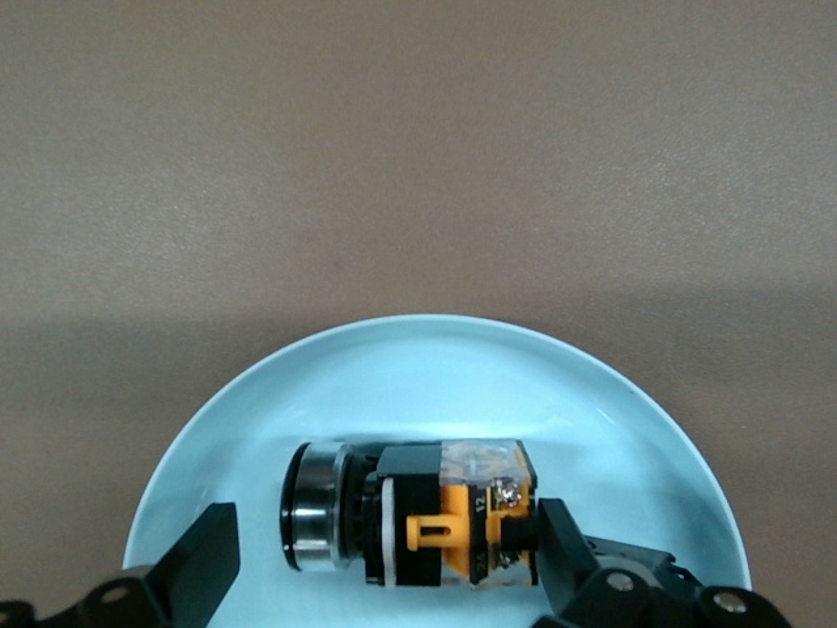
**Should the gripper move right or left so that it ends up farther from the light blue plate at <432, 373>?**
left

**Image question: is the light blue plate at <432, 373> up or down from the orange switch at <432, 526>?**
up

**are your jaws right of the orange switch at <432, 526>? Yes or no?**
no

